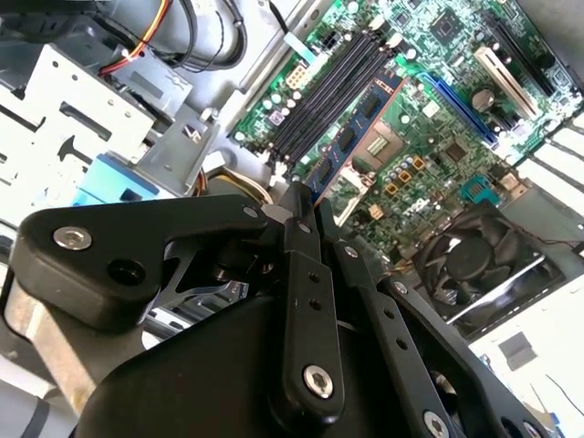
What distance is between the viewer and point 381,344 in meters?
0.078

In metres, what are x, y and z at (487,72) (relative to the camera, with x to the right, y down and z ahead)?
(0.179, -0.133, 0.325)

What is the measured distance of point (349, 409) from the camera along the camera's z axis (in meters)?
0.067

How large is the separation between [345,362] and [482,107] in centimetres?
33.7

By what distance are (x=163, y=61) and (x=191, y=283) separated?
238 millimetres

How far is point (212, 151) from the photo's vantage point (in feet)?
1.179

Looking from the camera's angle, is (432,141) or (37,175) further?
(432,141)

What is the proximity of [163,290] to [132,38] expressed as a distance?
24.2cm

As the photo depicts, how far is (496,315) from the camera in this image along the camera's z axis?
0.281m

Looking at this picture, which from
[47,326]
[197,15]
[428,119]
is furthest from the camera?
[428,119]

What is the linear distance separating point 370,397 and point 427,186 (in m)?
0.346

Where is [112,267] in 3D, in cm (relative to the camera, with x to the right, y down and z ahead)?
(-3.6, 1.0, 7.2)

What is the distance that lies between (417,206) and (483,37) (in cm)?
17.0

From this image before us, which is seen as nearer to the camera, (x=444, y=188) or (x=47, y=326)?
(x=47, y=326)

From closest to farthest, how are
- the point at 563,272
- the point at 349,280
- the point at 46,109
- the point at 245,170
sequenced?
the point at 349,280, the point at 46,109, the point at 563,272, the point at 245,170

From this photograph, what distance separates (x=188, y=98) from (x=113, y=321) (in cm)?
31.3

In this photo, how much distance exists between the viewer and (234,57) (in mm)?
327

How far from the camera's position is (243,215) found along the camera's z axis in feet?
0.358

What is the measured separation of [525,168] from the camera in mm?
363

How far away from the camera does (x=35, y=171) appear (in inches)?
8.40

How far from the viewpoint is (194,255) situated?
0.318ft

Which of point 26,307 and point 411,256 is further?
point 411,256

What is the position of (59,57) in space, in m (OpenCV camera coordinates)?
(-0.118, -0.082, 0.182)
